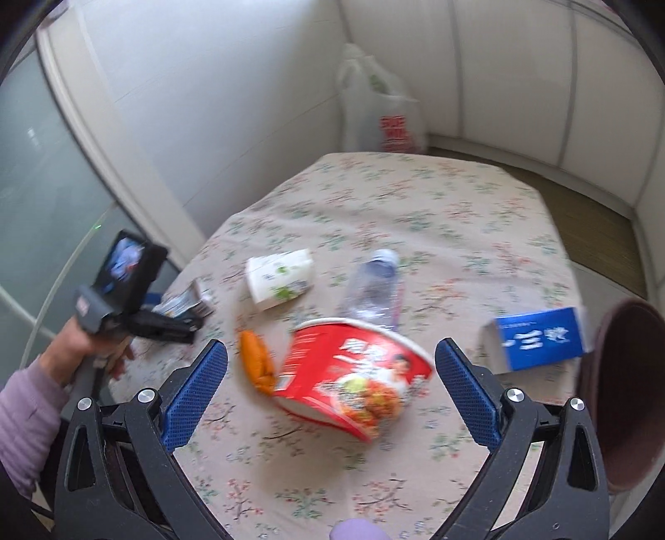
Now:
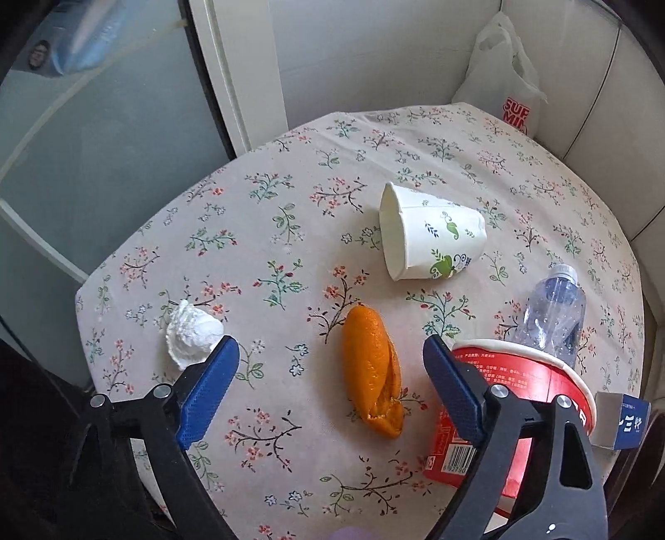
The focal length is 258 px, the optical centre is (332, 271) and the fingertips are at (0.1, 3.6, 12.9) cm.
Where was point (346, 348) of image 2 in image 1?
[243, 355]
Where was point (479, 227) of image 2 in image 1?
[302, 260]
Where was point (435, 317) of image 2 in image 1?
[293, 324]
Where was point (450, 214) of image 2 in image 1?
[281, 261]
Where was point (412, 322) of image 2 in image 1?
[280, 331]
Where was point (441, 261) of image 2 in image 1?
[279, 291]
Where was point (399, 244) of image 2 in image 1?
[253, 292]
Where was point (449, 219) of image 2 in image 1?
[278, 266]
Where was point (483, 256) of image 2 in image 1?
[325, 273]
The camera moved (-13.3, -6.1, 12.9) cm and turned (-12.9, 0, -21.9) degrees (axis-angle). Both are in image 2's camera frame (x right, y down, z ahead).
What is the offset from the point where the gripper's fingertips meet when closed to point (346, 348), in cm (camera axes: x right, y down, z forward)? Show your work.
In image 1: (243, 355)
Lens distortion: too large to triangulate
Estimated depth ≈ 16.1 cm
Right of the camera ≈ 0.9 cm
Down from the camera ≈ 5.0 cm
Offset = (right, down, depth) − fingertips = (0.9, 5.0, 16.1) − (0.1, 3.6, 12.9) = (0.8, 1.4, 3.2) cm
Would closing now pinch that exact spot? no
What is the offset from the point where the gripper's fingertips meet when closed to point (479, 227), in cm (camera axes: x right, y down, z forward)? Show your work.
In image 1: (302, 260)
Lens distortion: too large to triangulate
Estimated depth ≈ 18.1 cm
Right of the camera ≈ 11.8 cm
Down from the camera ≈ -3.5 cm
Offset = (right, down, depth) − fingertips = (11.8, -3.5, 18.1) − (0.1, 3.6, 12.9) = (11.7, -7.1, 5.2) cm
Would closing now pinch that exact spot? no
